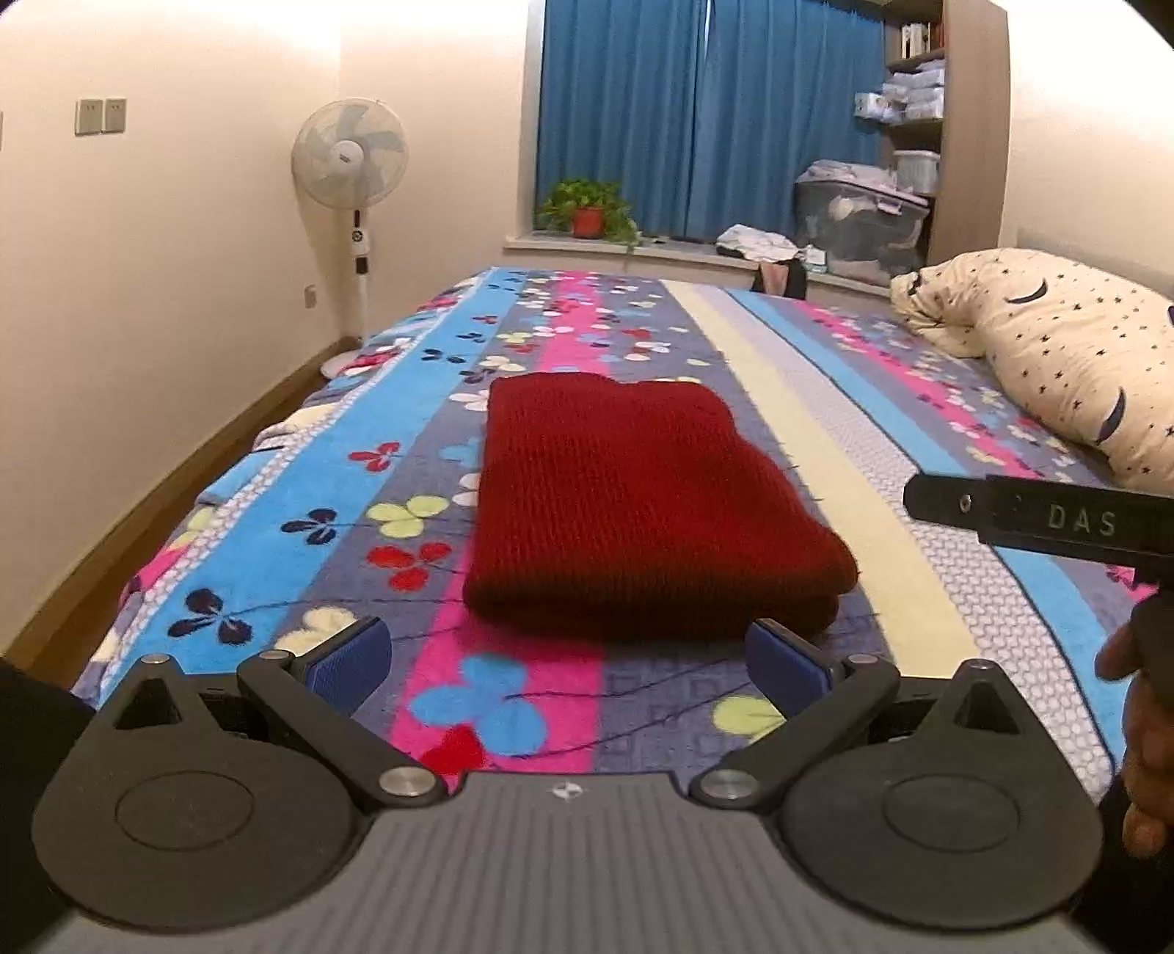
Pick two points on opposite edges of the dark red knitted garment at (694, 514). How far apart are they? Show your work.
Physical span ≈ 24.0 cm
Edges: (479, 495), (823, 526)
Span in the image = √((823 − 479)² + (526 − 495)²) = 345 px
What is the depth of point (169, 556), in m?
0.37
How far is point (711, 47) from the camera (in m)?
2.04
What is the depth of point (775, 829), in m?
0.05
